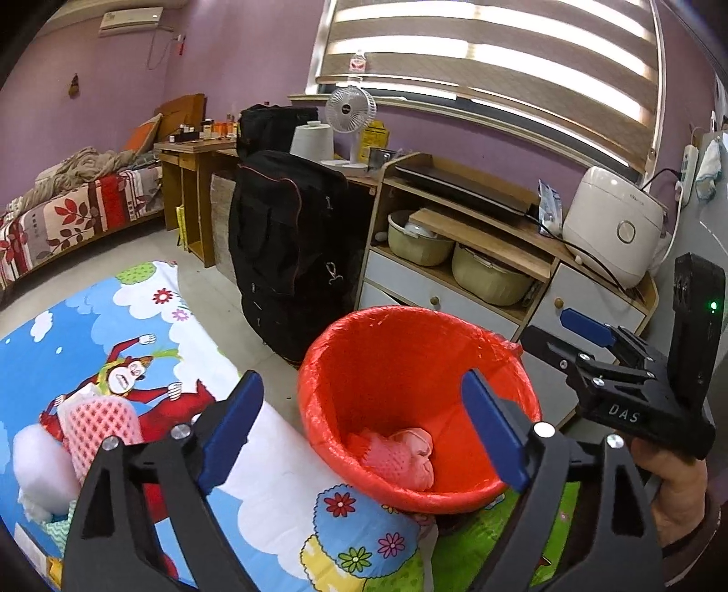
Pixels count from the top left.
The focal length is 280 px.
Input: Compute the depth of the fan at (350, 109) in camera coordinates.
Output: roughly 71.9 cm
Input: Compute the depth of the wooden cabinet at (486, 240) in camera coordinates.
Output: roughly 59.4 cm
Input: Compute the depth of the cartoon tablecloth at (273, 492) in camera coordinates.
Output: roughly 18.5 cm
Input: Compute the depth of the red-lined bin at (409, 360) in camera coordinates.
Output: roughly 39.7 cm
